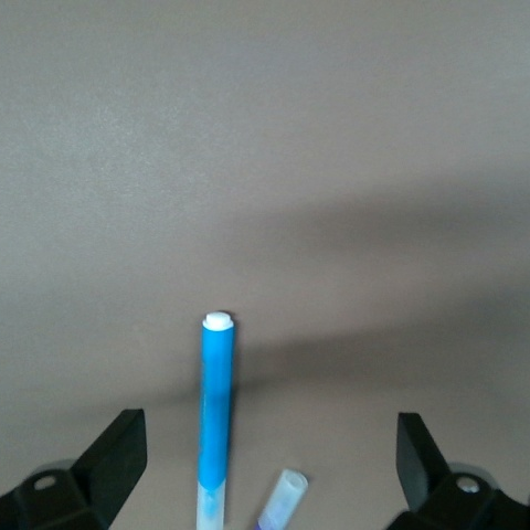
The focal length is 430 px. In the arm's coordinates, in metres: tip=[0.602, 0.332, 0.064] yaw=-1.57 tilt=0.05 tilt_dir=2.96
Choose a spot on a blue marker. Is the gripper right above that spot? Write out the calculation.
Blue marker: at (219, 328)
Where the gripper would land: (284, 355)
Error right in the image: about -0.033 m
Error up in the image: about 0.019 m
Image right, in the arm's axes = (cos(yaw), sin(yaw)) = (cos(-1.57), sin(-1.57)) = (0.001, -1.000)
Image up, in the arm's axes = (-sin(yaw), cos(yaw)) = (1.000, 0.001)
Move = error right * image right + error up * image up = -0.033 * (0.001, -1.000) + 0.019 * (1.000, 0.001) = (0.019, 0.033) m
New position = tip + move = (0.602, 0.332) + (0.019, 0.033) = (0.621, 0.365) m
Length of the move = sqrt(0.019^2 + 0.033^2) = 0.038 m
Lined up (within 0.02 m)? 0.038 >= 0.02, so no
